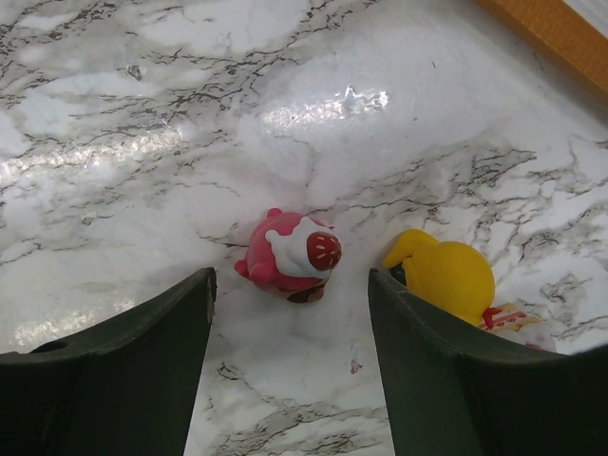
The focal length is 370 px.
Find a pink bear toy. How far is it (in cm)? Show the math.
Position in the image: (292, 256)
Opposite edges: (272, 293), (308, 217)
Size in pixels = √((308 - 272)² + (293 - 217)²) = 84 px
Physical size ≈ 3.2 cm
Distance = focal length · physical size / size in pixels = 370 · 3.2 / 84 = 14.1 cm
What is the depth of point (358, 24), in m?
0.176
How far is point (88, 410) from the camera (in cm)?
6.5
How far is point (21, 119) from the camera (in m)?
0.158
